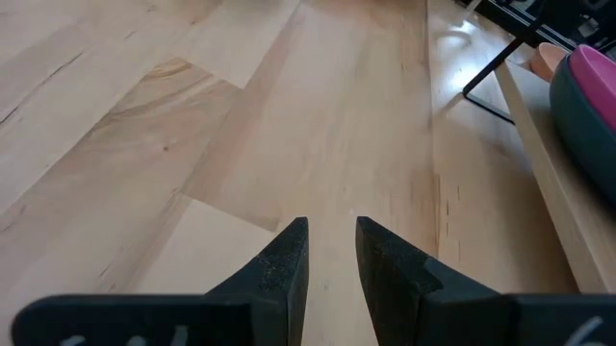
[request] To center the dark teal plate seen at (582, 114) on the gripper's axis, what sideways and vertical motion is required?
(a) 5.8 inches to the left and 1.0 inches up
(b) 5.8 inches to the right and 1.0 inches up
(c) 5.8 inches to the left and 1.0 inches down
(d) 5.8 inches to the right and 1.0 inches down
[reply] b
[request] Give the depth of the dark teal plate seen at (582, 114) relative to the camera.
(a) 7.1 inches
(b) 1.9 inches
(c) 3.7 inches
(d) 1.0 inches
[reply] a
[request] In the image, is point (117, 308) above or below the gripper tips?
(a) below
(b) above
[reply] a
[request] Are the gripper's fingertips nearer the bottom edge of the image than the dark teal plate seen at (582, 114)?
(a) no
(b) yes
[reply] b
